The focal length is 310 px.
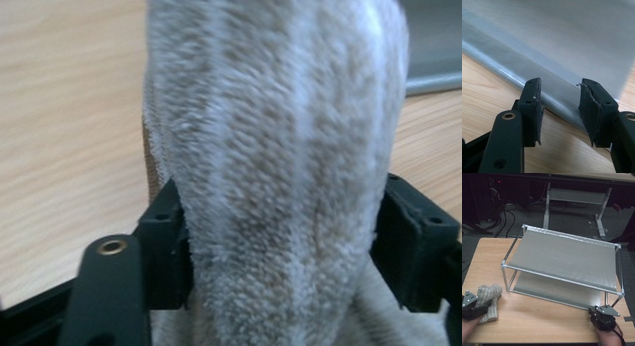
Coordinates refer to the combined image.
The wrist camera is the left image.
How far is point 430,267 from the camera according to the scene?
0.068 meters

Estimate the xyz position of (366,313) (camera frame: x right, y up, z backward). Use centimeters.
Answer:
(5.1, -5.4, -11.5)

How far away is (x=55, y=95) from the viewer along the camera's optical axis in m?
0.204

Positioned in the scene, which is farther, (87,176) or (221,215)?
(87,176)

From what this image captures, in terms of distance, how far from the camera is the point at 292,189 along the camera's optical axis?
0.064m

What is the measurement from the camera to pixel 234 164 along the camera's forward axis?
0.064m

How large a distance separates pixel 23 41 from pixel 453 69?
1.013ft

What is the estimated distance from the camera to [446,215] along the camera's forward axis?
69mm

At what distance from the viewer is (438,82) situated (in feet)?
0.624

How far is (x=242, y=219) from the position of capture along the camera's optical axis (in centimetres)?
6.8

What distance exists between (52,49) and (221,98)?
22.9 centimetres

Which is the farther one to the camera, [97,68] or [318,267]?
[97,68]

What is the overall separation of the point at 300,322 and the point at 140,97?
0.166 meters

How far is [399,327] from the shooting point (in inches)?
4.38

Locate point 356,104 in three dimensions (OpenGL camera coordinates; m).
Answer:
(0.024, 0.013, -0.058)

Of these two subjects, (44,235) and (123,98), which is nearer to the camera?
(44,235)

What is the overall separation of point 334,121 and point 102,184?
0.431ft

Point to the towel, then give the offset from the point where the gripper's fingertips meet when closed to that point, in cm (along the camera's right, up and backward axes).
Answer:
[275, 144], offset (-0.9, 1.3, 5.1)
